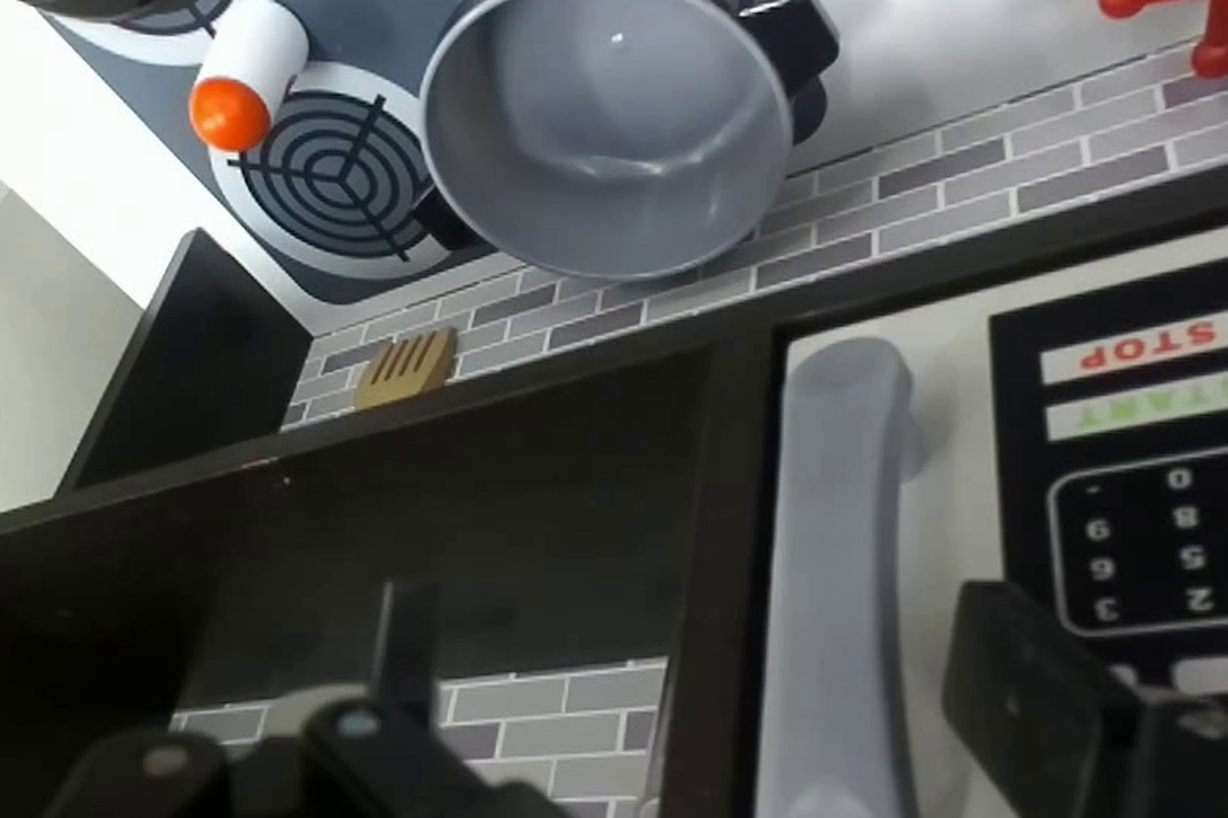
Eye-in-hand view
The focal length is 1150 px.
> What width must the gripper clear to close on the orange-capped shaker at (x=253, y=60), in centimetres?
Approx. 3.1 centimetres.
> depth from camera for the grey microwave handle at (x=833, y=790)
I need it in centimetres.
Approx. 14.6 centimetres.
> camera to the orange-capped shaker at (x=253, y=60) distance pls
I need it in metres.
Approx. 0.422 metres.
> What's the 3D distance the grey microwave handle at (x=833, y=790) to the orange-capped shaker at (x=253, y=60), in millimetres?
Approx. 364 millimetres.
